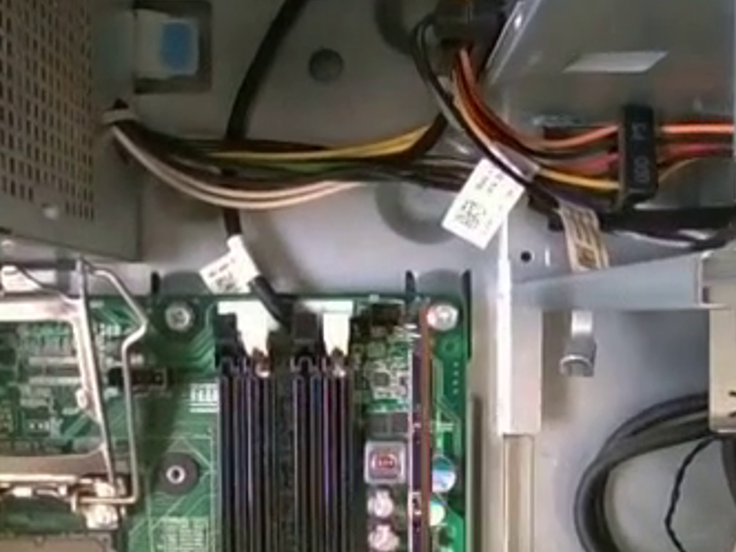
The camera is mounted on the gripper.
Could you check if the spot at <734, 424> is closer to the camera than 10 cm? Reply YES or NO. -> NO
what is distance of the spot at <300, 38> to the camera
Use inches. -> About 10.0 in.
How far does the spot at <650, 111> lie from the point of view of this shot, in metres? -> Roughly 0.221 m.
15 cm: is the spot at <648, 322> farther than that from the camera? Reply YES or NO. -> YES
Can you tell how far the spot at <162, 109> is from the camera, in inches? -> I'd estimate 9.9 in.
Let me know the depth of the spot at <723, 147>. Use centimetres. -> Depth: 22.7 cm.
